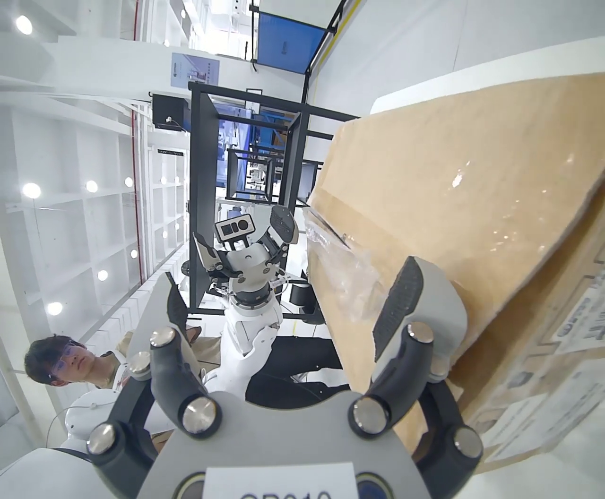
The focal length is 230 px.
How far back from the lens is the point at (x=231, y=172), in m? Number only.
1.49
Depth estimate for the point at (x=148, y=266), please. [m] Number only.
5.10
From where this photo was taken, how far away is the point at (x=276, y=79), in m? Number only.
2.93
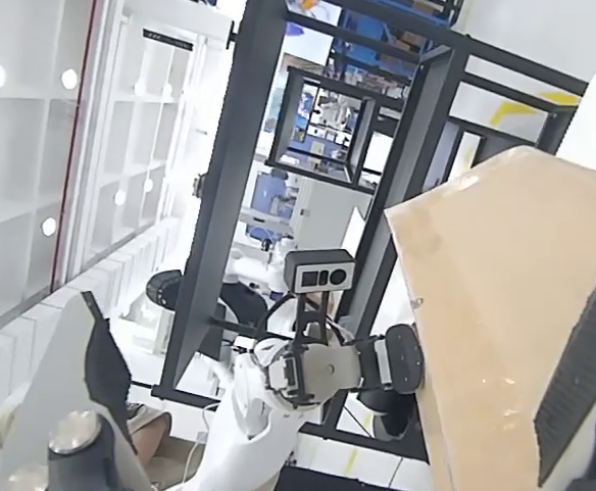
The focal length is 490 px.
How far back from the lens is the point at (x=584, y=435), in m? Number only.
0.07
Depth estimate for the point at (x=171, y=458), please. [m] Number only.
1.11
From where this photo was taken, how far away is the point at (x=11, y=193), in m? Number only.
5.29
